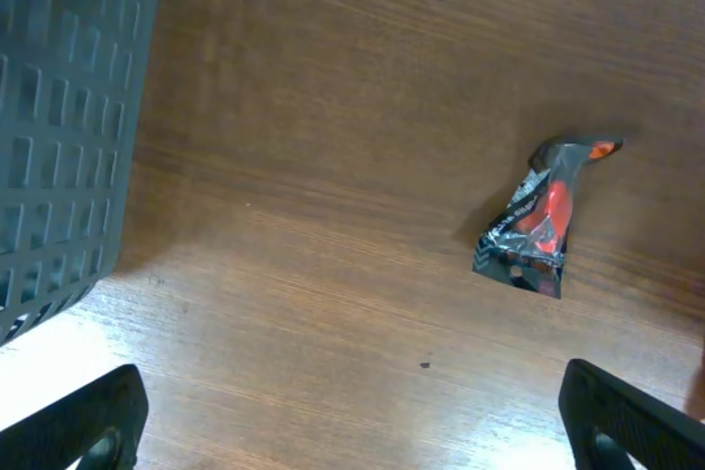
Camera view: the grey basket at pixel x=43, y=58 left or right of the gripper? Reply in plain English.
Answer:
Relative to my fingers, the grey basket at pixel x=43, y=58 is on my left.
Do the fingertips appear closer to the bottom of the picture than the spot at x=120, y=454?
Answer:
No.
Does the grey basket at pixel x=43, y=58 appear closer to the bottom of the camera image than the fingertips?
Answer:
No.
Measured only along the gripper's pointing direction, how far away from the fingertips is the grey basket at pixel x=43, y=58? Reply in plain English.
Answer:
Moving straight along its axis, the tool tip reaches the level of the grey basket at pixel x=43, y=58 after 173 mm.
